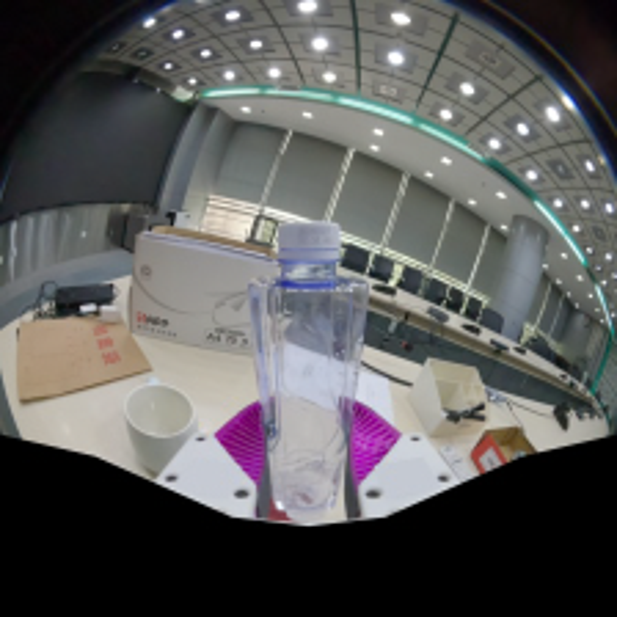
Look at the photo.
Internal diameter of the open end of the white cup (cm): 8
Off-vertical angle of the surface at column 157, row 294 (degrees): 1
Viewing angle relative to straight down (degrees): 71
